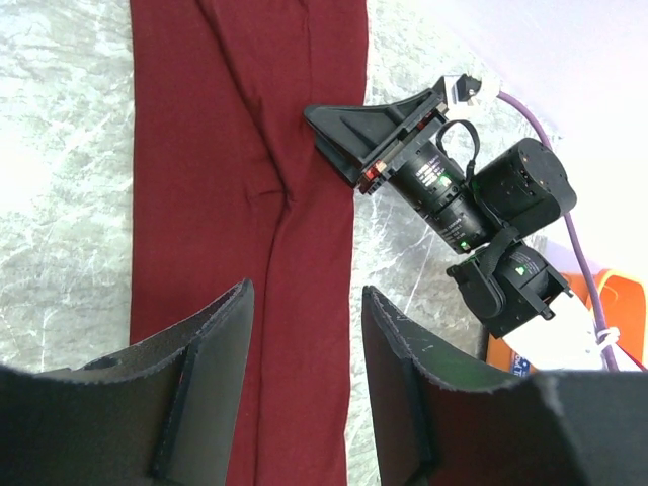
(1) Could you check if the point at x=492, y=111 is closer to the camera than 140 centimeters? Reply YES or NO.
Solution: YES
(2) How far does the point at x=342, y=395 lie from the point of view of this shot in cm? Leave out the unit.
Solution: 46.2
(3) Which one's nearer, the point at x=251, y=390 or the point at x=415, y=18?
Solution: point at x=251, y=390
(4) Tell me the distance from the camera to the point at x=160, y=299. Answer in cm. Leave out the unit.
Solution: 33.2
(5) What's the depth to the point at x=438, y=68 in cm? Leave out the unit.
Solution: 56.4
